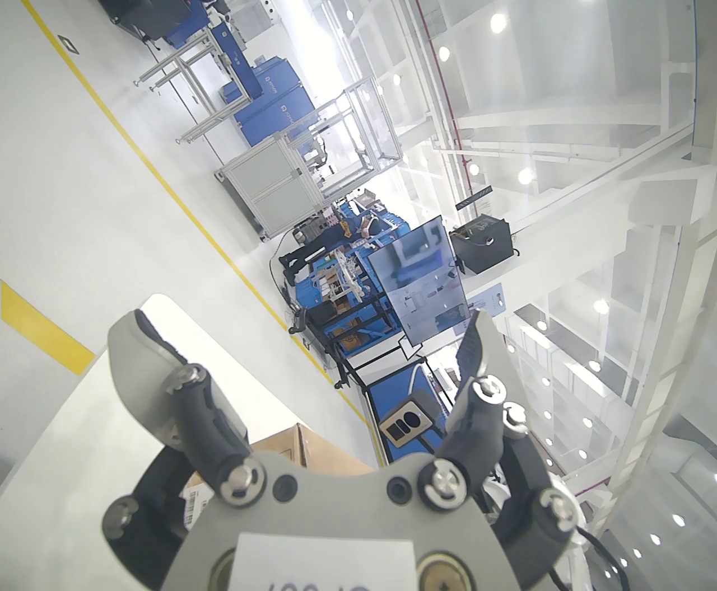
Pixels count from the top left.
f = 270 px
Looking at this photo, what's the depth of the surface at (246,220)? Depth: 3.15m.
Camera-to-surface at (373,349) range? 3.75m from the camera.
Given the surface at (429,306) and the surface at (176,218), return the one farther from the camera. The surface at (429,306), by depth.
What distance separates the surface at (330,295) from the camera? That's 3.44m.
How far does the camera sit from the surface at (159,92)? Maybe 2.58m.
